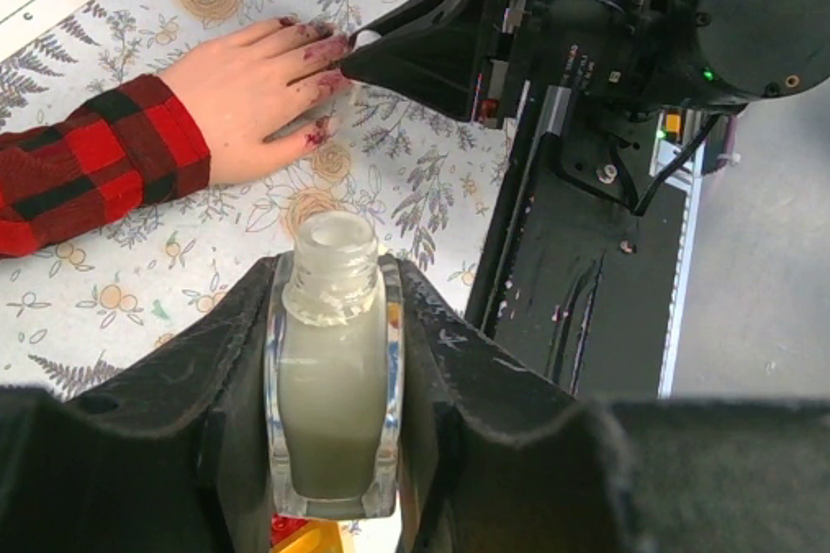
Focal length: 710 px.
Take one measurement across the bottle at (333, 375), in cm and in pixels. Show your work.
Physical size: about 5.1 cm
Opposite edges: (333, 211), (333, 517)
Apparent size = 517 - 211 = 306 px
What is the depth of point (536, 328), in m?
0.45
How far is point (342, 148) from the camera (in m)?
0.46
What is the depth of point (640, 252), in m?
0.49
